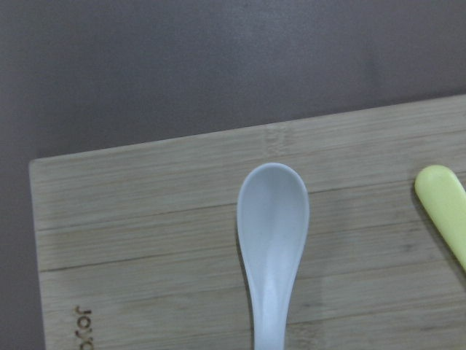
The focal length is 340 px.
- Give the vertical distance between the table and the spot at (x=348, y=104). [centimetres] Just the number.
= 0.0
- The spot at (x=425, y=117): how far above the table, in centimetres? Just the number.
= 1.5
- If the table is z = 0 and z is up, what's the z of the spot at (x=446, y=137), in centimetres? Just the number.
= 1.6
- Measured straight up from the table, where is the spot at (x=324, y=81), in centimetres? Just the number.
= 0.0
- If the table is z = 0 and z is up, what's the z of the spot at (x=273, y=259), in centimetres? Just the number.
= 2.5
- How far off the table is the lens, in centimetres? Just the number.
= 20.0
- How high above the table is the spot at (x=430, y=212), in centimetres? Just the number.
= 2.1
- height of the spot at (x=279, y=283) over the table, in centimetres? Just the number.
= 2.6
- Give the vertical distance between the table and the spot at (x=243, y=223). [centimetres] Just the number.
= 2.6
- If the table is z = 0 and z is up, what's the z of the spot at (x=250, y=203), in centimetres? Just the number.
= 2.7
